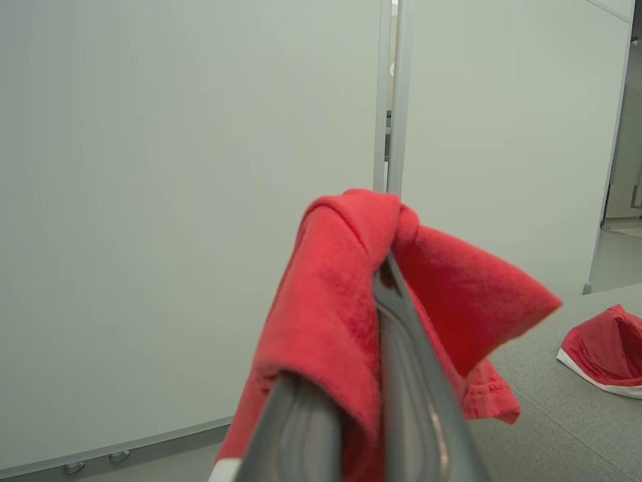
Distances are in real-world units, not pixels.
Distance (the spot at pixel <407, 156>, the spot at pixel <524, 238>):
55.3 centimetres
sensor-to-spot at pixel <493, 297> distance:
8.9 centimetres
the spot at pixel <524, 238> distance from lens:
103.7 centimetres
